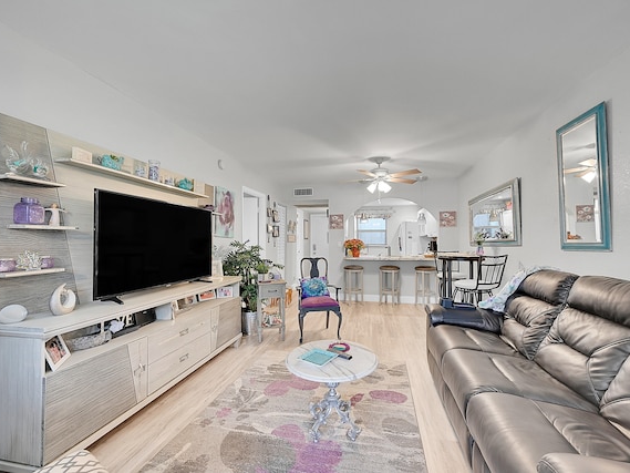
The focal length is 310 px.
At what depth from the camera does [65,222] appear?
2152 mm

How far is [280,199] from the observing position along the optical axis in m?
6.75

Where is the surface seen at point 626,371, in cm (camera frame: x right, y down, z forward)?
(145, 63, 141)

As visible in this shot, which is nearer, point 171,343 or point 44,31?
point 44,31

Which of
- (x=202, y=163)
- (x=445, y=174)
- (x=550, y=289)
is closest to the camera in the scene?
(x=550, y=289)

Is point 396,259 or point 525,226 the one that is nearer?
point 525,226

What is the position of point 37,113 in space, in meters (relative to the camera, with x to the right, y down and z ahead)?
(-1.78, -0.79, 2.01)

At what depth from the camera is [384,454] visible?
180 centimetres

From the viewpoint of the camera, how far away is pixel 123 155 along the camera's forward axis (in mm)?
2673

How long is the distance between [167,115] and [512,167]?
12.9ft

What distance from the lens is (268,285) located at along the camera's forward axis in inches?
153

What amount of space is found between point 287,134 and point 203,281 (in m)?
1.93

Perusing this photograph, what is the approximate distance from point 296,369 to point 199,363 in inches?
53.6

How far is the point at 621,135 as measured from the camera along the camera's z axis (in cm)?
204

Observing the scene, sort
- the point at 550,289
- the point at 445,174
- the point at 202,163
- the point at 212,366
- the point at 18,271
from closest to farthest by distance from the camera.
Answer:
the point at 18,271, the point at 550,289, the point at 212,366, the point at 202,163, the point at 445,174

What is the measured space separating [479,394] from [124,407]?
216cm

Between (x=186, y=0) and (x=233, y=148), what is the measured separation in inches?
103

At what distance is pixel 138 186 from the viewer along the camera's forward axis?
2.80 m

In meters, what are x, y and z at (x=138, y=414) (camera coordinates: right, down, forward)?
(-1.27, 1.29, 2.25)

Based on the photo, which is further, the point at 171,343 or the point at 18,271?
the point at 171,343

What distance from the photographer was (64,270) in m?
2.12

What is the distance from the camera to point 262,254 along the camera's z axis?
19.0 feet

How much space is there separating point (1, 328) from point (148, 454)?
106 cm
